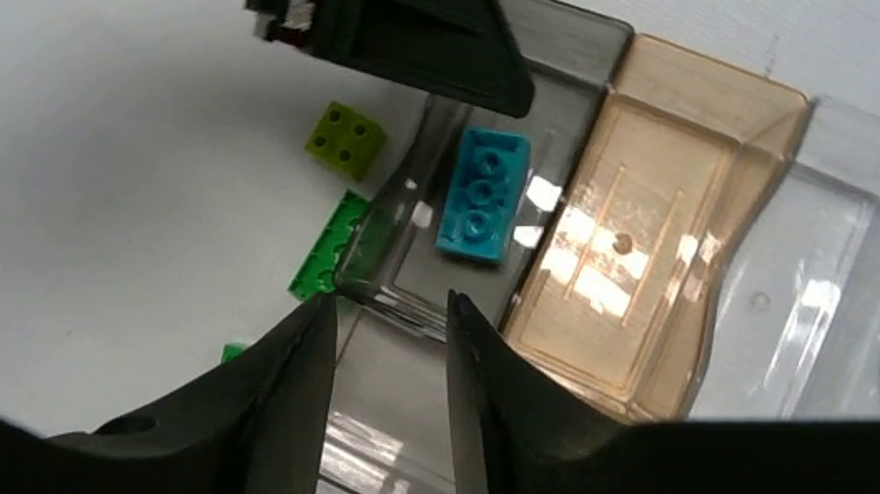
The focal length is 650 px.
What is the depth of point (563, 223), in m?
0.346
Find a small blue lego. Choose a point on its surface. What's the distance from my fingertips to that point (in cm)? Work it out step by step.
Where the fingertips would meet: pixel (390, 308), depth ≈ 14.9 cm
Small blue lego: pixel (493, 158), depth ≈ 33.1 cm
Forward = object depth - fingertip depth = 33.1 - 14.9 = 18.2 cm
Right of the fingertips ≈ 4.4 cm
Down from the fingertips ≈ -5.6 cm
Straight-line distance = sqrt(forward^2 + right^2 + down^2) = sqrt(18.2^2 + 4.4^2 + (-5.6)^2) = 19.5 cm
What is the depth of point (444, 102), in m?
0.331
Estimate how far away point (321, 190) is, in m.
0.365
